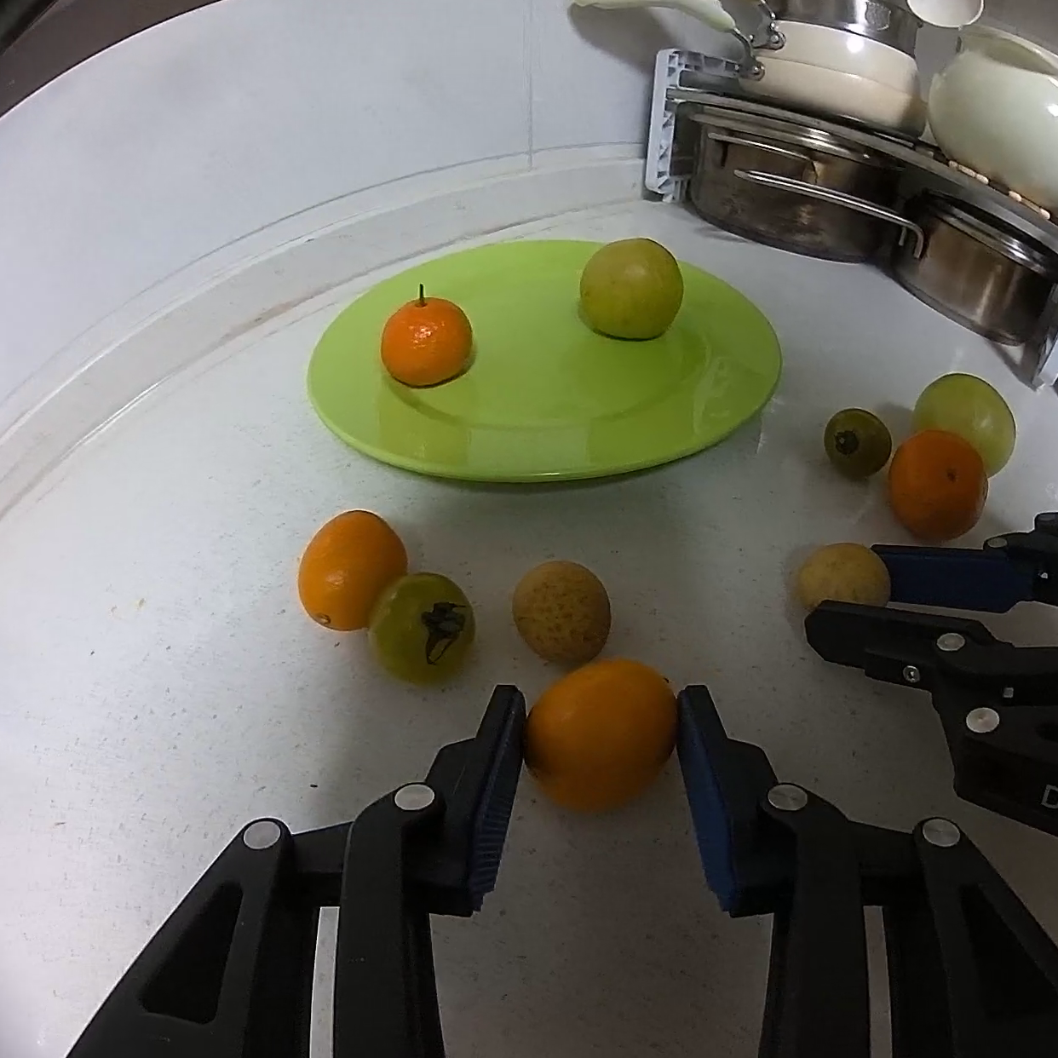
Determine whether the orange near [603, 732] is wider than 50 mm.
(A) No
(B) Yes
(A)
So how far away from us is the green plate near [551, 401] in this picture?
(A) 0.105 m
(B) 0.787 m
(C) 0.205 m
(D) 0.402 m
(C)
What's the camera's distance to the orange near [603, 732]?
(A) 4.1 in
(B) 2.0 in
(A)
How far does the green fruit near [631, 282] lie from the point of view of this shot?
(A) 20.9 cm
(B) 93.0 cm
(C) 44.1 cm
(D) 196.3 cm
(A)
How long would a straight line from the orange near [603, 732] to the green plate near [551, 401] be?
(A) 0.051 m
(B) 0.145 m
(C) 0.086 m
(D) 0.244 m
(B)
